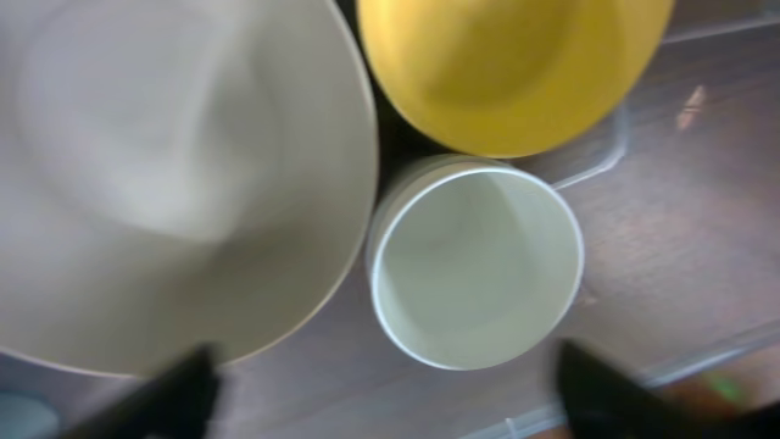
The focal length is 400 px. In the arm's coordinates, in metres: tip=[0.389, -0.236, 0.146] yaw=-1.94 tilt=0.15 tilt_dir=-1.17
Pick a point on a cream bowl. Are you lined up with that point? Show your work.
Cream bowl: at (159, 183)
Spot straight below the gripper: (363, 189)
Gap right in the image ≈ -0.102 m
Gap up in the image ≈ 0.013 m
Image right, in the arm's axes = (cos(yaw), sin(yaw)) = (cos(-1.94), sin(-1.94)) = (-0.361, -0.933)
Image up, in the arm's axes = (-sin(yaw), cos(yaw)) = (0.933, -0.361)
Move = gap right * image right + gap up * image up = -0.102 * (-0.361, -0.933) + 0.013 * (0.933, -0.361) = (0.049, 0.090) m
Goal = tip + move = (0.389, -0.236) + (0.049, 0.090) = (0.438, -0.146) m
Distance to move = sqrt(0.049^2 + 0.090^2) = 0.102 m
Lined up (within 0.02 m)? 0.102 >= 0.02, so no
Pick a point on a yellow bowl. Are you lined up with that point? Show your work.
Yellow bowl: at (512, 61)
Spot straight below the gripper: (363, 189)
Gap right in the image ≈ 0.072 m
Gap up in the image ≈ 0.072 m
Image right, in the arm's axes = (cos(yaw), sin(yaw)) = (cos(-1.94), sin(-1.94)) = (-0.361, -0.933)
Image up, in the arm's axes = (-sin(yaw), cos(yaw)) = (0.933, -0.361)
Move = gap right * image right + gap up * image up = 0.072 * (-0.361, -0.933) + 0.072 * (0.933, -0.361) = (0.041, -0.093) m
Goal = tip + move = (0.389, -0.236) + (0.041, -0.093) = (0.430, -0.329) m
Distance to move = sqrt(0.041^2 + (-0.093)^2) = 0.102 m
Lined up (within 0.02 m)? 0.102 >= 0.02, so no
